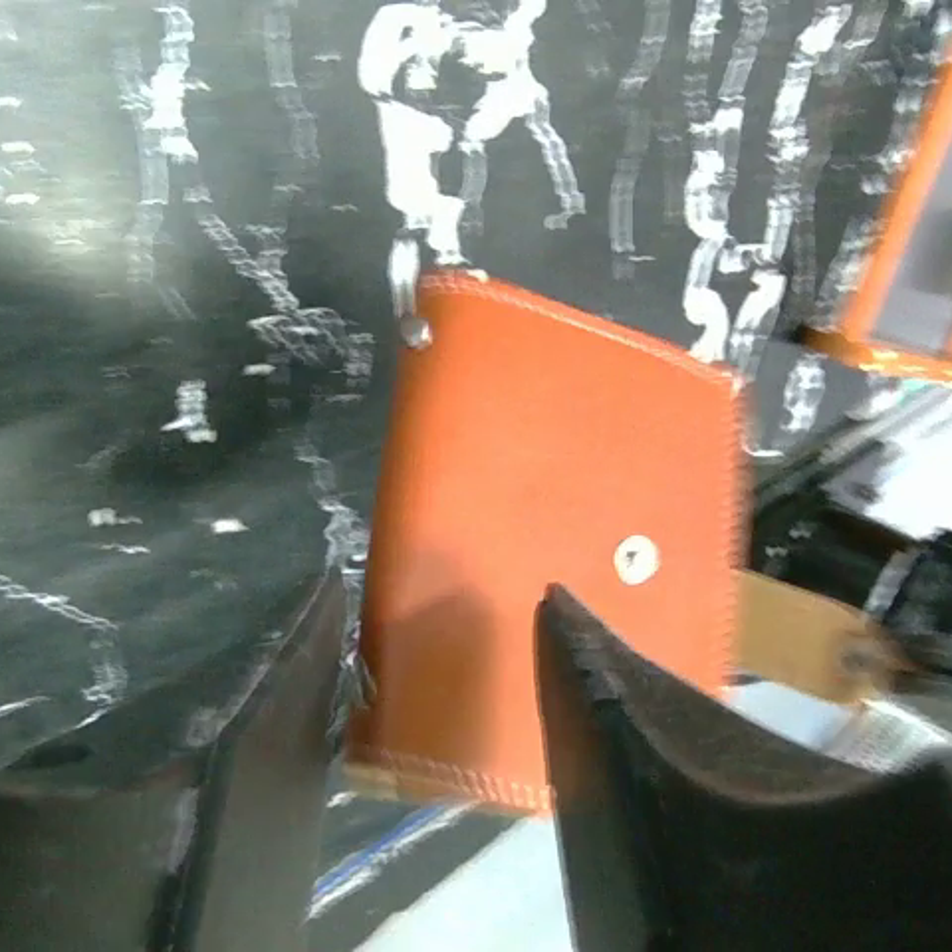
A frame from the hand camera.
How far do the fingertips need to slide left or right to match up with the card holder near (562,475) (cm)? 2.5 right
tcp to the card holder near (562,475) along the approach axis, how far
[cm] 2.5
